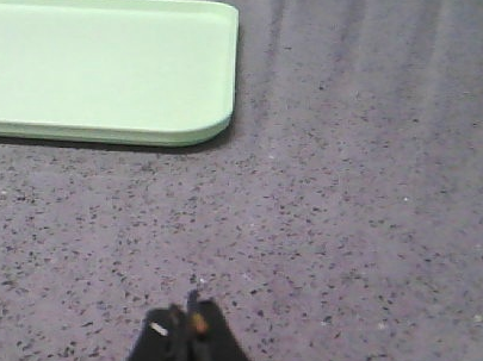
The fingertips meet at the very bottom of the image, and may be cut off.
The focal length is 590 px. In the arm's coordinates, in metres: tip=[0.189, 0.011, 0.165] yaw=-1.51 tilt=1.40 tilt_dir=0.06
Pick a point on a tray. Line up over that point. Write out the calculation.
Tray: at (54, 67)
Going straight down, the gripper lands: below the image
Error right in the image ≈ -0.088 m
Error up in the image ≈ 0.313 m
Image right, in the arm's axes = (cos(yaw), sin(yaw)) = (cos(-1.51), sin(-1.51)) = (0.061, -0.998)
Image up, in the arm's axes = (-sin(yaw), cos(yaw)) = (0.998, 0.061)
Move = error right × image right + error up × image up = -0.088 × (0.061, -0.998) + 0.313 × (0.998, 0.061) = (0.307, 0.107) m
New position = tip + move = (0.189, 0.011) + (0.307, 0.107) = (0.496, 0.118) m
Length of the move = √(0.307² + 0.107²) = 0.325 m
Lined up before the move (within 0.02 m)? 0.325 ≥ 0.02, so no
